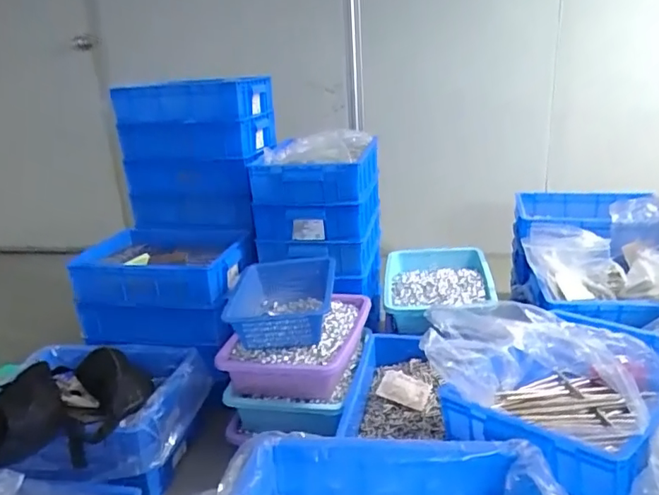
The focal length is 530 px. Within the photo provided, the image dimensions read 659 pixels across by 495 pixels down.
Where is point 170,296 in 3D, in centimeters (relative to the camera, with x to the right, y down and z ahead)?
(-38.8, 12.0, 128.5)

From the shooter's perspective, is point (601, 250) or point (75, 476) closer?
point (75, 476)

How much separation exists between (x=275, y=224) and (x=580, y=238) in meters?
0.78

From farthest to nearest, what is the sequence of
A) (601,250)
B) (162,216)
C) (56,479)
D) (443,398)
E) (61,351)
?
(162,216) → (61,351) → (601,250) → (56,479) → (443,398)

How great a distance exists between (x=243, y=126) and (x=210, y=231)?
33.0 cm

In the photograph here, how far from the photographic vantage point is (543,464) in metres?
0.72

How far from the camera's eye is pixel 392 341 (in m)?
1.31

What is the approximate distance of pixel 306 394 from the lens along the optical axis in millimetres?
1100

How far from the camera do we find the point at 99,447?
3.439ft

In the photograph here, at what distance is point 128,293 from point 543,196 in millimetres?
1252

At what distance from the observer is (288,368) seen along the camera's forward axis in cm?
110.9

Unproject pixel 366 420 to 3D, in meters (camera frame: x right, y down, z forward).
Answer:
(0.080, 0.371, 1.133)

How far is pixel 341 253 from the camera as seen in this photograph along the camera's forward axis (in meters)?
1.38

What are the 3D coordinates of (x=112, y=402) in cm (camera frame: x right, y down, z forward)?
(-44.2, 31.6, 107.2)

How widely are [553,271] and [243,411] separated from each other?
2.594ft

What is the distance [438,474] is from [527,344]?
372 millimetres

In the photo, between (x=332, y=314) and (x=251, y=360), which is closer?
(x=251, y=360)

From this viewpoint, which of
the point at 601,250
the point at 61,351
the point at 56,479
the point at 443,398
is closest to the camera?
the point at 443,398

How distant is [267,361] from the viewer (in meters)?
1.14

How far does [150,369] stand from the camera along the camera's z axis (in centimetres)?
126.9

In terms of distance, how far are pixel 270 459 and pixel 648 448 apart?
0.53 metres

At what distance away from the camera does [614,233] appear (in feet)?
4.46
